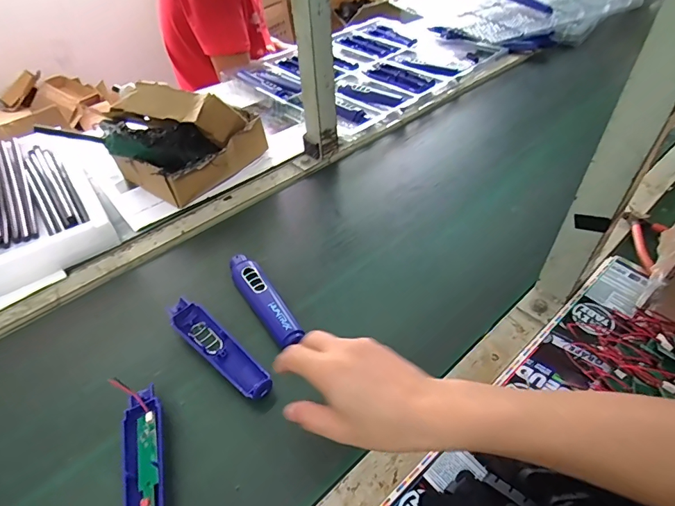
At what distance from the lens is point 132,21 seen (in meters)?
1.987

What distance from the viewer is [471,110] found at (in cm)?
94.1

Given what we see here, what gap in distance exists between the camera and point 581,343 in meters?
0.437

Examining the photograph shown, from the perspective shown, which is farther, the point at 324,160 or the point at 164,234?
the point at 324,160

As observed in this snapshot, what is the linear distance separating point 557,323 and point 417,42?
0.918 m

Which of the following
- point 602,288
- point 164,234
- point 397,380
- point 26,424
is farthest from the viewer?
point 164,234

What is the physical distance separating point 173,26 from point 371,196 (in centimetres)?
77.1

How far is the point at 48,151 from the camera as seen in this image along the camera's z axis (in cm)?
75.3

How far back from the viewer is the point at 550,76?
113.6 cm

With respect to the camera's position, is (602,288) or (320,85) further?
(320,85)

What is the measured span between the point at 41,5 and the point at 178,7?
1.359m

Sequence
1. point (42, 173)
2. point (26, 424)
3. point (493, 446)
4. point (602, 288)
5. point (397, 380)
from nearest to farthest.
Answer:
1. point (493, 446)
2. point (397, 380)
3. point (26, 424)
4. point (602, 288)
5. point (42, 173)

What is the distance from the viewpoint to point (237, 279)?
0.545 m

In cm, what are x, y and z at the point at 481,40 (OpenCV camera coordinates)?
(35.6, -52.3, 102.2)

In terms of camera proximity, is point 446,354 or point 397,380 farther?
point 446,354

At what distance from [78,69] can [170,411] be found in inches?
86.45

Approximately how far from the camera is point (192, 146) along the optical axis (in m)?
0.679

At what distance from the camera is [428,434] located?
279 mm

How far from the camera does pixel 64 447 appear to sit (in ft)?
1.389

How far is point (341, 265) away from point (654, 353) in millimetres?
357

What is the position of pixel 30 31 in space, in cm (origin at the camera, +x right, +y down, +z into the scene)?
(-139.8, -100.6, 188.4)

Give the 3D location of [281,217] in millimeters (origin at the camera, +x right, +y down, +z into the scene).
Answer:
(-89, -57, 657)

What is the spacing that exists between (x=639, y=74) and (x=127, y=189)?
0.730 metres
